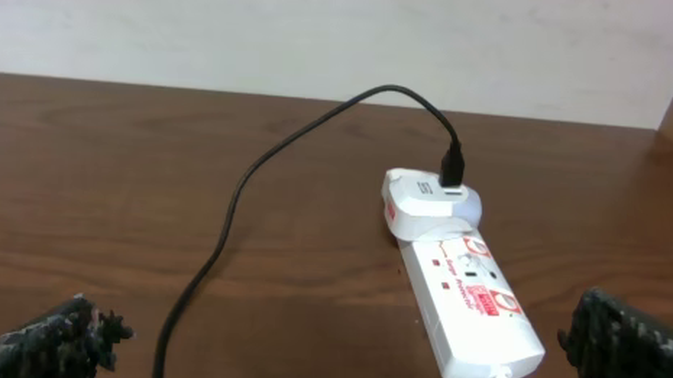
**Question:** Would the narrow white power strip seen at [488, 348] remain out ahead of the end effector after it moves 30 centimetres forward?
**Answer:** No.

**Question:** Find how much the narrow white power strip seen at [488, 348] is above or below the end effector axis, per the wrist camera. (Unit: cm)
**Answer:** Down: 13.9 centimetres.

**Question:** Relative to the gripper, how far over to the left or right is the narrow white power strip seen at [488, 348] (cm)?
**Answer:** Right: 9.6 centimetres.

